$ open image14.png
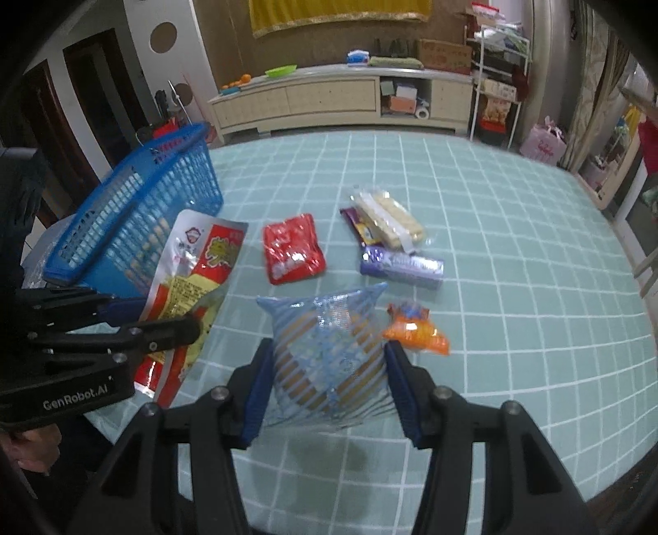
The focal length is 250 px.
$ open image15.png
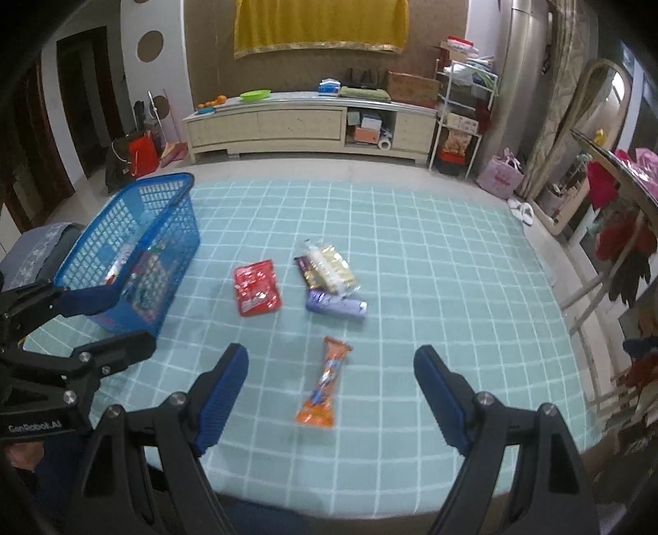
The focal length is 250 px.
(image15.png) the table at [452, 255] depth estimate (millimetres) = 405
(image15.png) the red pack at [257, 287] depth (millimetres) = 345
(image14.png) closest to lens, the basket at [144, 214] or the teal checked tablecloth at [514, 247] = basket
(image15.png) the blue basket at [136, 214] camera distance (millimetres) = 343
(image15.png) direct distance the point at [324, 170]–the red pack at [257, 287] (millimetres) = 1203
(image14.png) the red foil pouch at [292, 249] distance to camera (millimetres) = 260
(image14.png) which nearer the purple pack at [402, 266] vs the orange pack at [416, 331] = orange pack
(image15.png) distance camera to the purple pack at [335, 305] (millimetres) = 321
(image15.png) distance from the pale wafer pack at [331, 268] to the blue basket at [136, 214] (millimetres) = 365
